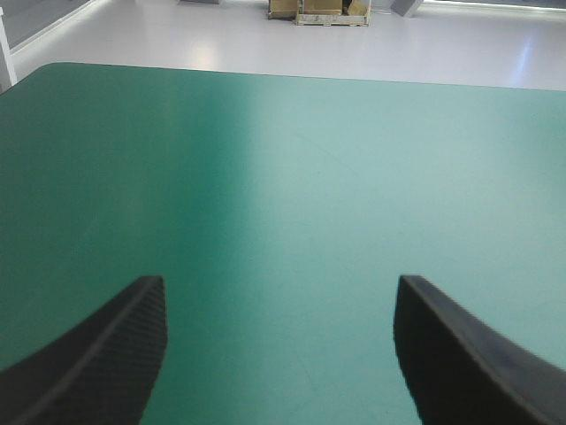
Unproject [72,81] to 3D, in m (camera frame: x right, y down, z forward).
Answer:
(-0.280, -0.148, 0.595)

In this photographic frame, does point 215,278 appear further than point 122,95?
No

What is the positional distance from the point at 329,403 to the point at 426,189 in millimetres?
249

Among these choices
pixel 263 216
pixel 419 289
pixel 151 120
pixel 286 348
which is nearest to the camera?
pixel 419 289

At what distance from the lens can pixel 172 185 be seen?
15.37 inches

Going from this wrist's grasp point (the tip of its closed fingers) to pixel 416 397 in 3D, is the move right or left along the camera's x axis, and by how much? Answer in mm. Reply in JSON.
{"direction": "right", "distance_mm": 31}

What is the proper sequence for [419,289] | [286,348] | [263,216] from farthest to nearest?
[263,216], [286,348], [419,289]

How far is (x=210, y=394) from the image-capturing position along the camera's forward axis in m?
0.222

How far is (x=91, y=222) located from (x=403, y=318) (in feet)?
0.936

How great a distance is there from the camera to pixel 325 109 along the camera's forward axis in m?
0.573

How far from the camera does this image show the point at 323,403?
21.9 centimetres

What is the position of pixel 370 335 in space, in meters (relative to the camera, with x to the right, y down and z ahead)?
(0.053, 0.085, 0.260)

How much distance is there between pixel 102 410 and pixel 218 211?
0.281 metres

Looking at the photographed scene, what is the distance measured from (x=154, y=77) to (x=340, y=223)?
15.88 inches

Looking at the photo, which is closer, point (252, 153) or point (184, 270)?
point (184, 270)

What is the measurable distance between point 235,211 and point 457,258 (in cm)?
17.6

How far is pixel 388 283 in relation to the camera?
301mm

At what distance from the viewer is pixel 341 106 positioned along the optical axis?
1.925 ft

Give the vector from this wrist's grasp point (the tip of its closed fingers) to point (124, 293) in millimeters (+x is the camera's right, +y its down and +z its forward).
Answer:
(-38, -8, -17)

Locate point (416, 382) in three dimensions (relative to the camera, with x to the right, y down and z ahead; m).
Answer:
(0.032, 0.046, 0.104)

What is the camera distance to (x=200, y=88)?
0.605m

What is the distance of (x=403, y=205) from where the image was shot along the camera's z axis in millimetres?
389

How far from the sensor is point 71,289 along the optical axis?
27.6 cm

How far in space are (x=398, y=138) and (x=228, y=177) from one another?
218 millimetres

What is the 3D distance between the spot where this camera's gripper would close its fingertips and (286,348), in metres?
0.143

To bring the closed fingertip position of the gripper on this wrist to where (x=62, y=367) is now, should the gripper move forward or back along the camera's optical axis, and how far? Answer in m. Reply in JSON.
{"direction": "back", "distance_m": 0.046}

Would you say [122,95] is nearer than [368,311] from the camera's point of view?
No
